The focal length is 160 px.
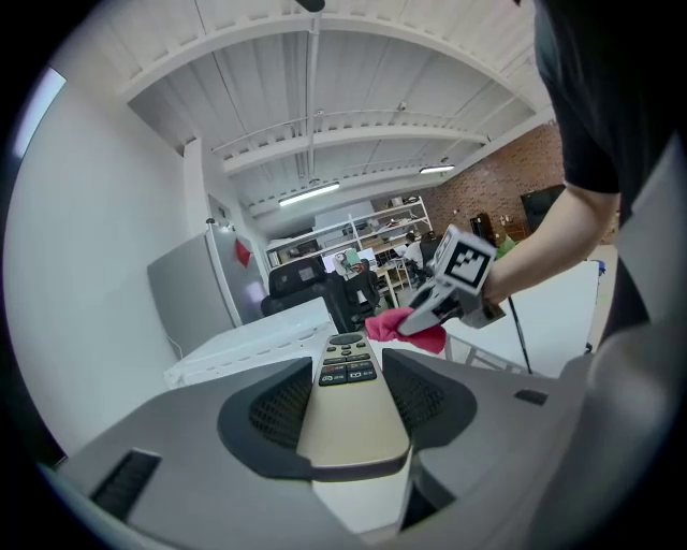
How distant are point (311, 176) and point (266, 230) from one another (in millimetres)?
1640

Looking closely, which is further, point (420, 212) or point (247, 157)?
point (420, 212)

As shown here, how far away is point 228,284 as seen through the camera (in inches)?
26.63

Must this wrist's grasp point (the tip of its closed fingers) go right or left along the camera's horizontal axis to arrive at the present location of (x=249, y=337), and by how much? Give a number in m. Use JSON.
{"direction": "left", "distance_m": 0.242}

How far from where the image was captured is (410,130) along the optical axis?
2030 mm

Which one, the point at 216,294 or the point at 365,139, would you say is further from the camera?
the point at 365,139

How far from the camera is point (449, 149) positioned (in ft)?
9.338

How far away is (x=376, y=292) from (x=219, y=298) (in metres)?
1.848

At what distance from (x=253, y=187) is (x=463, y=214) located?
547.9 cm

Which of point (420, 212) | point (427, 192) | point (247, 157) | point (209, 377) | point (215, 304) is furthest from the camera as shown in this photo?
point (427, 192)

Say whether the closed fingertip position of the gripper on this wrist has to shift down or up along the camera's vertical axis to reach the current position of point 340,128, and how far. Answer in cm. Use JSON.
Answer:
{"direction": "up", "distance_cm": 207.7}

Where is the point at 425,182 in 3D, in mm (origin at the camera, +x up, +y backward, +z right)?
(2636, -4104, 2345)

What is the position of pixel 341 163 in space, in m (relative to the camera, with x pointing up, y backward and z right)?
(2.093, -2.789, -0.070)

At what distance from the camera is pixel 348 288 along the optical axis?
6.488 feet

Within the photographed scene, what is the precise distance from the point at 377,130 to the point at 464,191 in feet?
11.917

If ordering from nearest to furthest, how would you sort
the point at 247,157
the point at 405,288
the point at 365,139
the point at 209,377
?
the point at 209,377 → the point at 247,157 → the point at 365,139 → the point at 405,288

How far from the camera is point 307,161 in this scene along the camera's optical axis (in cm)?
234.3

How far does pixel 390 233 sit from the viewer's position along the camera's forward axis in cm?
364.7

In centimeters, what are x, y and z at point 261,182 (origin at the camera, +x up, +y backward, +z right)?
(155.2, -239.9, -145.0)

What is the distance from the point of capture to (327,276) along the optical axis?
3.345 feet

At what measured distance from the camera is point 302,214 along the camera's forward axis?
3498 millimetres

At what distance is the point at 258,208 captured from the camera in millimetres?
3047

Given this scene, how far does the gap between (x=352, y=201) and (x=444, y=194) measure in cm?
313.7

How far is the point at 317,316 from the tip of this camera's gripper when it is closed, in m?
0.262

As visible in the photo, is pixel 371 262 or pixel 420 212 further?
pixel 420 212

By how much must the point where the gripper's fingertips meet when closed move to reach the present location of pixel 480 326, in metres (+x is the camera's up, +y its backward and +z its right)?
(-0.033, -0.097, 0.207)

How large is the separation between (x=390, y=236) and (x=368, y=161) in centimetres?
171.7
